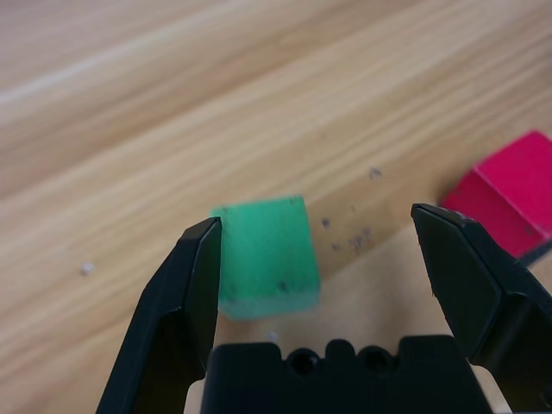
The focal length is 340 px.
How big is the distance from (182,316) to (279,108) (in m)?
0.167

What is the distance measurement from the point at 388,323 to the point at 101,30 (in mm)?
287

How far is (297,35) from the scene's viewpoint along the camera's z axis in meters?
0.248

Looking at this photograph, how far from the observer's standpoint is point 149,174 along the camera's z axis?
19.7cm

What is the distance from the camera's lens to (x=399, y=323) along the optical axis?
153 mm

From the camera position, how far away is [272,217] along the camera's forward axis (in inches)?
5.36

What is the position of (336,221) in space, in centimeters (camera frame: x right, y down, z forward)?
(3.1, 0.8, 17.8)

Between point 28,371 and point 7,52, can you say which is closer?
point 28,371

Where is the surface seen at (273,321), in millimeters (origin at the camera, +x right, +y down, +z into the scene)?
(-1, 53, 156)

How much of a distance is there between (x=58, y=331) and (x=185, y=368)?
0.365ft

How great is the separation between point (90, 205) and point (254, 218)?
0.108 m

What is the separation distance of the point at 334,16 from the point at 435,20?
7.4cm

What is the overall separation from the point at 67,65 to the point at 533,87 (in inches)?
12.44

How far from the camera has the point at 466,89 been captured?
0.710 ft

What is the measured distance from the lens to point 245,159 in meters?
0.199

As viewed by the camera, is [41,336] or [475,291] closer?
[475,291]

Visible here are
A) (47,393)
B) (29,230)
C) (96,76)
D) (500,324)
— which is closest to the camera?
(500,324)

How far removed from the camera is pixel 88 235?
181 millimetres

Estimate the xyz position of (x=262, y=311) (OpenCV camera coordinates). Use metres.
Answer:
(-0.006, 0.045, 0.146)

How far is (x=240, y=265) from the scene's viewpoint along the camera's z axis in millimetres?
128

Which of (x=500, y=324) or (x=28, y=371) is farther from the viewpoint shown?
(x=28, y=371)

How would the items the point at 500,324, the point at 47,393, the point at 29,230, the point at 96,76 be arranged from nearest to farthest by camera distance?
the point at 500,324 < the point at 47,393 < the point at 29,230 < the point at 96,76

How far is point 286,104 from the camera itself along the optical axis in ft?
0.713
